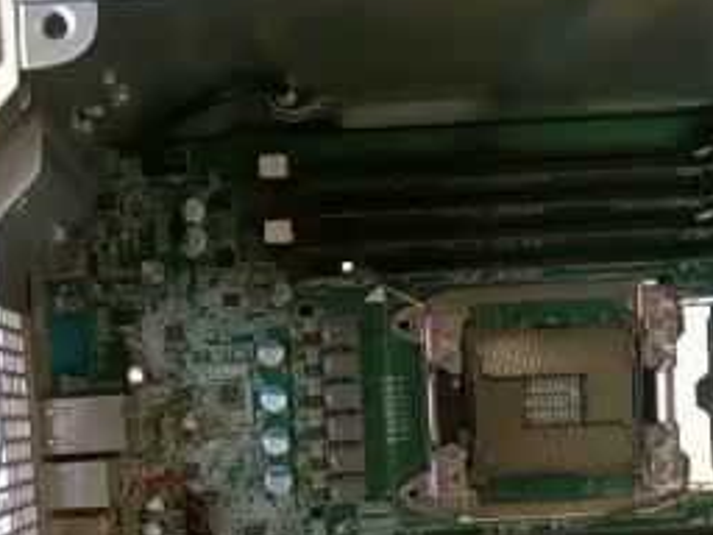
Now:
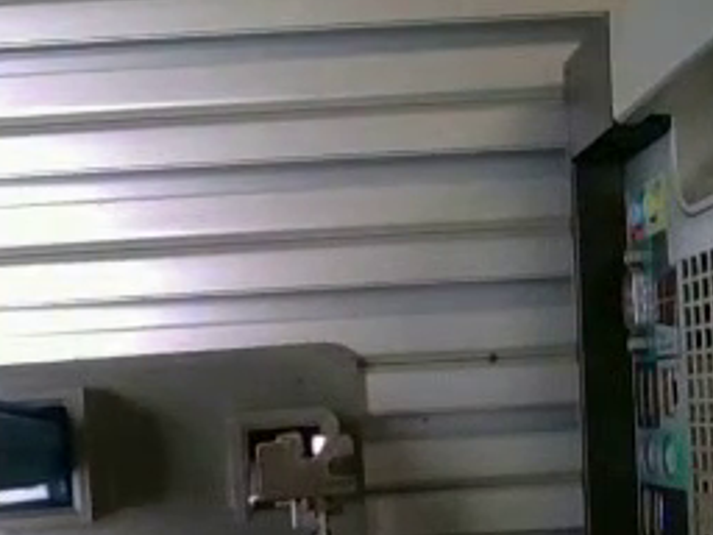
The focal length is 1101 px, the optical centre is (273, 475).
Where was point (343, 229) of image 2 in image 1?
out of view
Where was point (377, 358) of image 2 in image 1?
out of view
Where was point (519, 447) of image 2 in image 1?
out of view
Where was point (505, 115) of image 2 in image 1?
out of view
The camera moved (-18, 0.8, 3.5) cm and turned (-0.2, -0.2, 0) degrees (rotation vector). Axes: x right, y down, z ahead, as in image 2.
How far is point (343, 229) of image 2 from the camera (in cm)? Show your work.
Match in image 1: out of view, so can't triangulate
Depth ≈ 34.5 cm
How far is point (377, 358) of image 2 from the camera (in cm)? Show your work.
Match in image 1: out of view, so can't triangulate
Depth ≈ 34.7 cm
